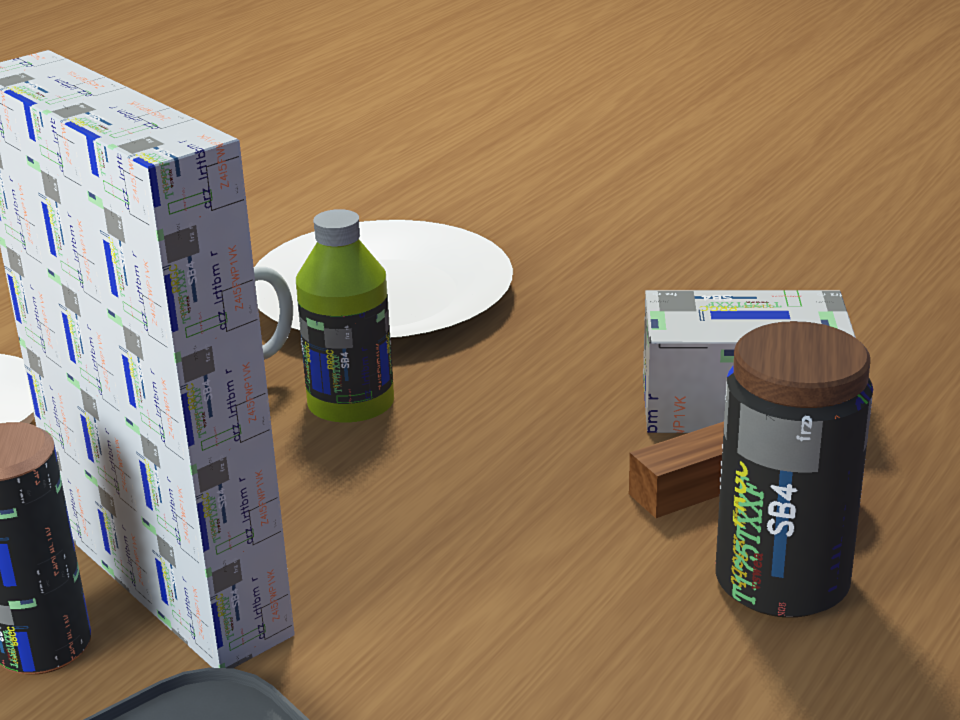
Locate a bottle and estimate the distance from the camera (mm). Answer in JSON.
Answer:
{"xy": [344, 323], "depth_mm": 1013}

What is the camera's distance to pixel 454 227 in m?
1.279

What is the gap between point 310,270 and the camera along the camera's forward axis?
101.2 centimetres

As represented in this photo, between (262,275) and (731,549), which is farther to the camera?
(262,275)

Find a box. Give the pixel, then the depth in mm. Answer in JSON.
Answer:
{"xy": [146, 348], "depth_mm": 752}

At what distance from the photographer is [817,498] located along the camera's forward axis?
81.1 cm

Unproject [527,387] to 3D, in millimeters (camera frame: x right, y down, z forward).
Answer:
(34, 19, 1085)

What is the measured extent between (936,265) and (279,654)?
2.177ft

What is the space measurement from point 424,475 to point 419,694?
0.681ft

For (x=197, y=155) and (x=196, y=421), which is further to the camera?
(x=196, y=421)

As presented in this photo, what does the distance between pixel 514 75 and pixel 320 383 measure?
0.718 metres

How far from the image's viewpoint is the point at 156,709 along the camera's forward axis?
0.802m

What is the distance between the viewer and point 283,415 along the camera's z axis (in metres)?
1.061

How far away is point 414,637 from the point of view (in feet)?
2.794

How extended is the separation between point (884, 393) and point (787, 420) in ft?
0.991

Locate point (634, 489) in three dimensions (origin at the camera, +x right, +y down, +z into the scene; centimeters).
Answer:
(9.7, 8.1, 95.8)

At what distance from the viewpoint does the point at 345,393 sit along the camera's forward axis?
3.410 ft

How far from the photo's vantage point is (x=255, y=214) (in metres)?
1.360
